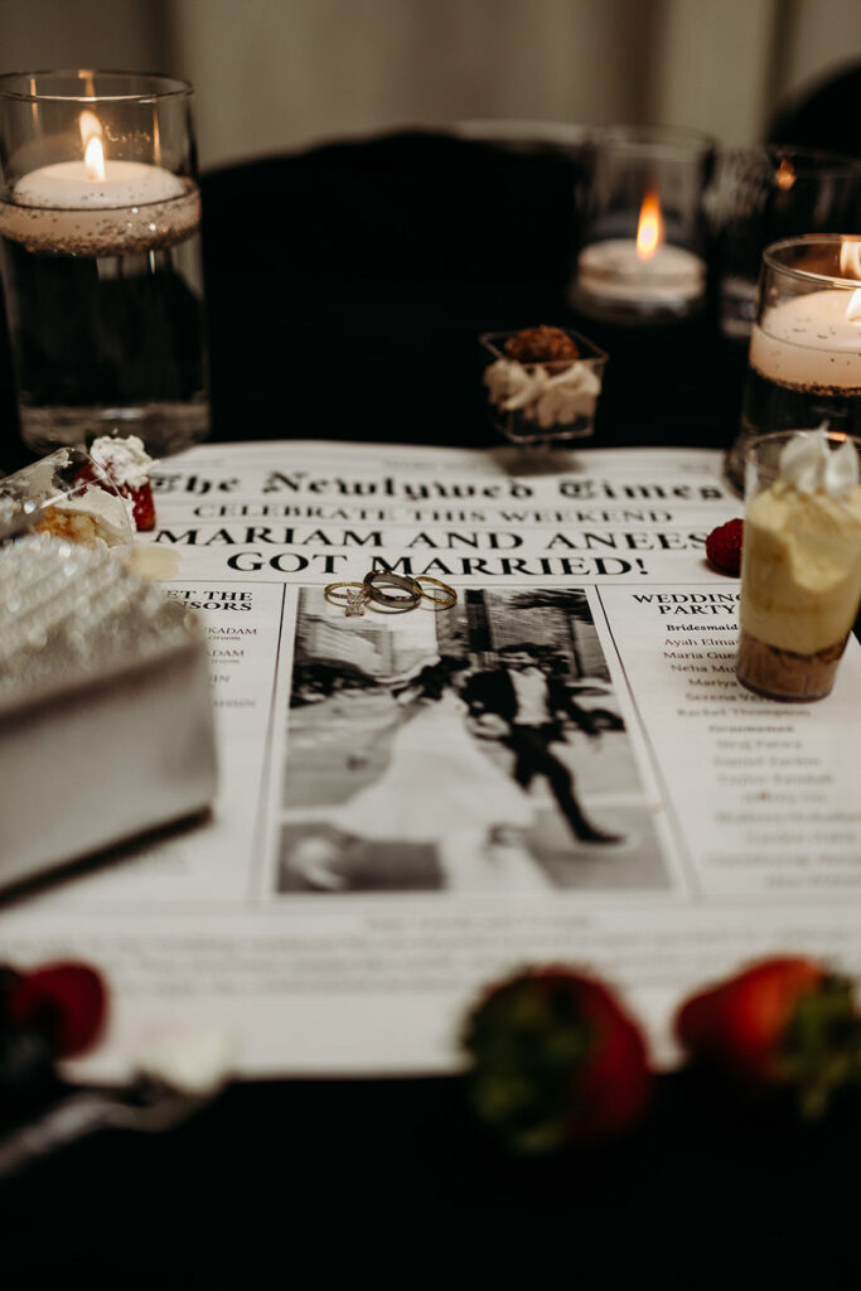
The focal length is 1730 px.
How long is it, the glass candle holder at x=643, y=225?
Answer: About 10.3 cm.
How wide is the black and white photograph at x=460, y=754, for grasping purposes?
Answer: The black and white photograph at x=460, y=754: about 10.7 cm.
farther from camera: the square glass dessert cup at x=542, y=390 or the floating candle at x=641, y=272?
Answer: The floating candle, it's more distant.
Tell me if the glass candle holder at x=643, y=225 would slide into a 4 cm opening without touching the sides.
Answer: No
